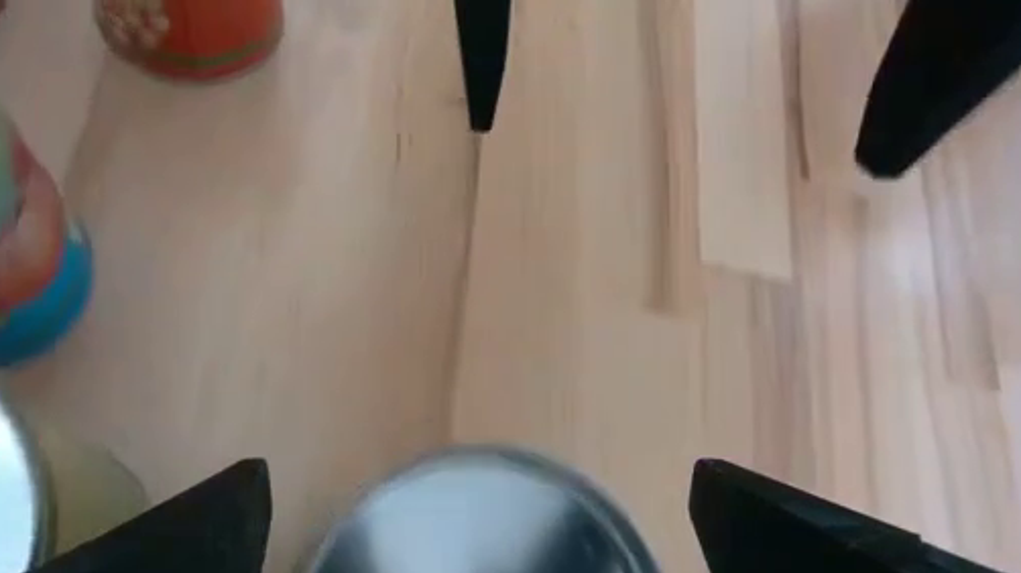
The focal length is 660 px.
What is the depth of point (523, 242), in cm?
25.0
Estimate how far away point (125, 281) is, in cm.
21.5
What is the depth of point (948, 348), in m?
0.28
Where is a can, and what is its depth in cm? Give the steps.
Position in the image: (192, 39)
Edge pixels: (106, 39), (279, 39)
Apparent size = 279 - 106 = 173 px
True size ≈ 6.0 cm
Depth = focal length × true size / apparent size = 660 × 6.0 / 173 = 22.9 cm
